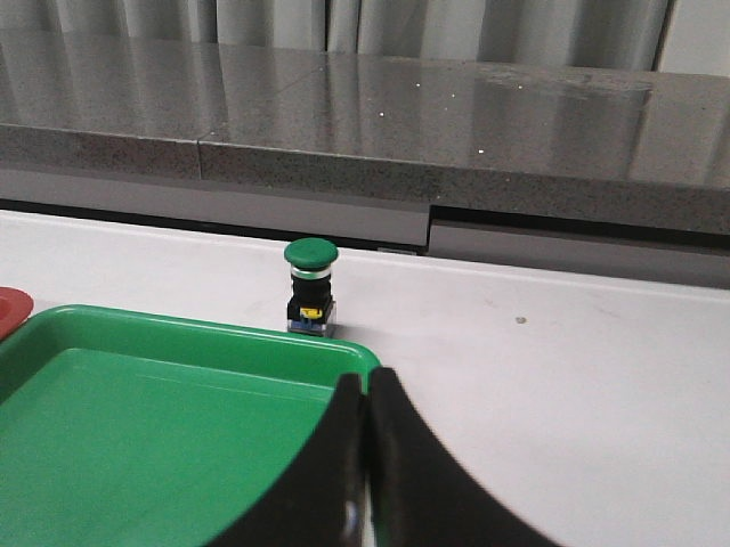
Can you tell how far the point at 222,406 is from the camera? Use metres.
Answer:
0.362
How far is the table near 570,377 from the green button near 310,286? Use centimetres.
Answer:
19.5
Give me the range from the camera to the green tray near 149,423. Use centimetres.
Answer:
34.6
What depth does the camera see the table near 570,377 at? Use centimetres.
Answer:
40.1
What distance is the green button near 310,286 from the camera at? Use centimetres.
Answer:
39.3
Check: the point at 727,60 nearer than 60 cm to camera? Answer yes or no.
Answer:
no
